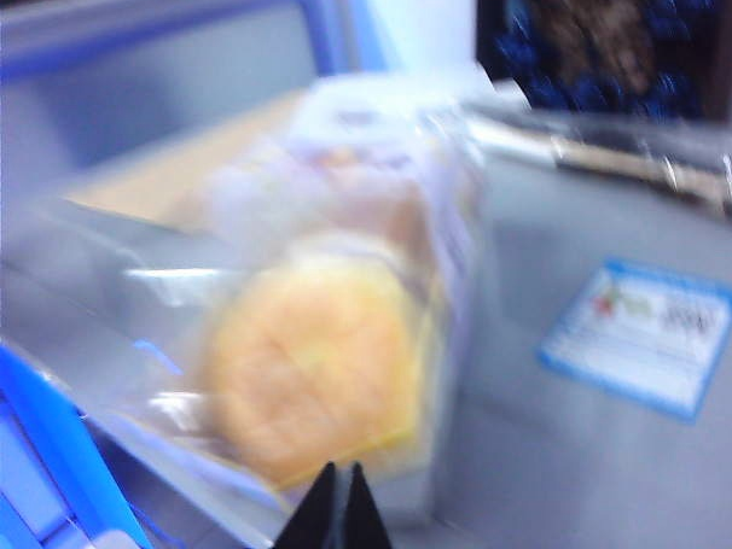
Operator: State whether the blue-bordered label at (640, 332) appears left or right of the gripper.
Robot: The answer is right.
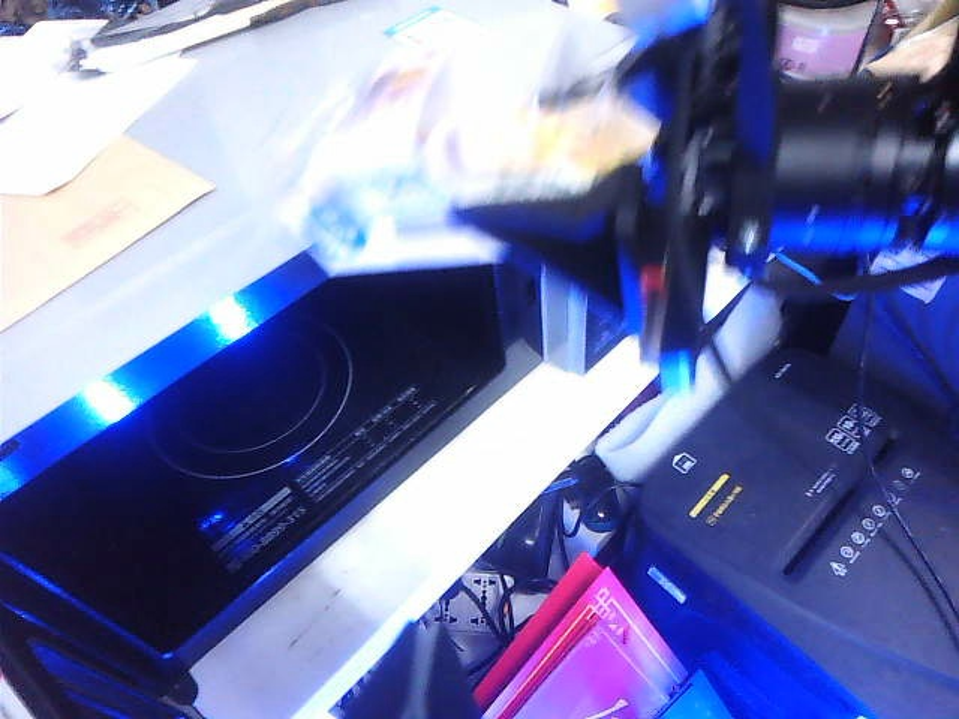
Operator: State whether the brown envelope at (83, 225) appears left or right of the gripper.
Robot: The answer is left.
